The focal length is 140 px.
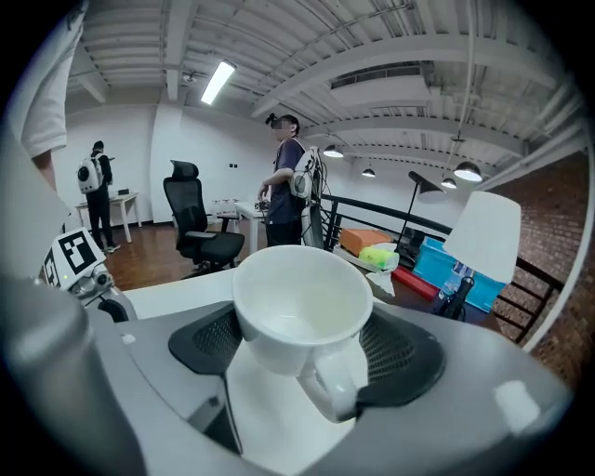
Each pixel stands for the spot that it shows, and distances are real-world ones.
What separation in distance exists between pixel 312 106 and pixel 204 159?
2.914 meters

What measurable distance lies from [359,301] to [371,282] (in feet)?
1.475

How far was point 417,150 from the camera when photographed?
3.426m

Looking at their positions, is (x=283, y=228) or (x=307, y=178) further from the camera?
(x=283, y=228)

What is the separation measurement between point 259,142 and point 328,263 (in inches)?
175.56

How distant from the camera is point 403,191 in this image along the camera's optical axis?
175.24 inches

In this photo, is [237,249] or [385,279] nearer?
[385,279]

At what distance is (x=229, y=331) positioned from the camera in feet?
0.217

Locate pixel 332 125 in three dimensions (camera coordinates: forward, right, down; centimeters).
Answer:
(344.8, 98.6, -320.6)

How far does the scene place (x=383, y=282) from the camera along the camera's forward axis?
17.56 inches

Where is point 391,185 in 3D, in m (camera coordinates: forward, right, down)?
(4.717, 3.622, -1.944)

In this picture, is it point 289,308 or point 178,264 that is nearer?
point 289,308

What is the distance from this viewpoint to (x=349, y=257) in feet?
1.903

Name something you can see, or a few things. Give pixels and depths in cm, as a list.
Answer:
- cup (299,311): 10.6 cm

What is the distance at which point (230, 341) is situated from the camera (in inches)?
2.62

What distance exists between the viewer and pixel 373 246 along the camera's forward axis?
54.0 centimetres

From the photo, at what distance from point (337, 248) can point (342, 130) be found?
162.42 inches

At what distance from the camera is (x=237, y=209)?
4.810 feet
